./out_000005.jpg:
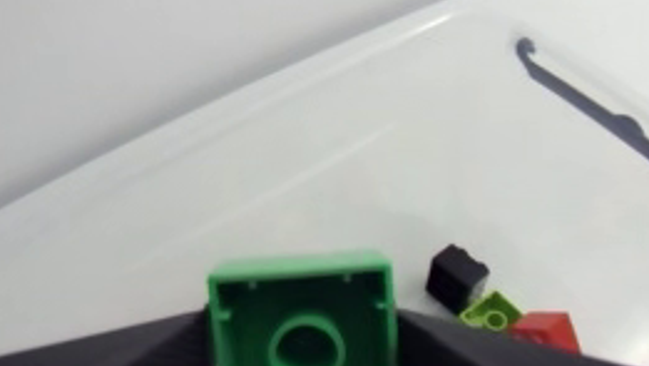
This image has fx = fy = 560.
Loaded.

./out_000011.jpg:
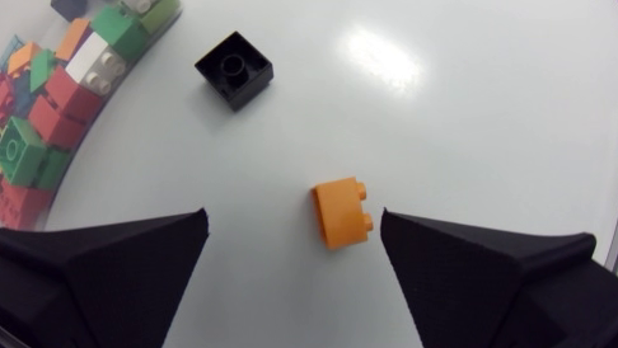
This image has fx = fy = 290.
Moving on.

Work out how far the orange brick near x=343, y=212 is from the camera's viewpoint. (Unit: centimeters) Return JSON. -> {"result_cm": 13.2}
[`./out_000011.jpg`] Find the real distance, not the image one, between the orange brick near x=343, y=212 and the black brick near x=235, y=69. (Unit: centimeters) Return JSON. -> {"result_cm": 10.1}
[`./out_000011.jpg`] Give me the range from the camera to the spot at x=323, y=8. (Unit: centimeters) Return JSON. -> {"result_cm": 17.4}
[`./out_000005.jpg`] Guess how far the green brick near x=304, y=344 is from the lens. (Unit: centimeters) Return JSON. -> {"result_cm": 10.7}
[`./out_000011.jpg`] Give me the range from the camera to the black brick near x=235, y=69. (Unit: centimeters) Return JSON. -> {"result_cm": 15.6}
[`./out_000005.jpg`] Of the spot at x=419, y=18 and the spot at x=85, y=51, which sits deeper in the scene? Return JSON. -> {"result": "spot at x=419, y=18"}
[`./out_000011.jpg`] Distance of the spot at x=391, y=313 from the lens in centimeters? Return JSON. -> {"result_cm": 16.0}
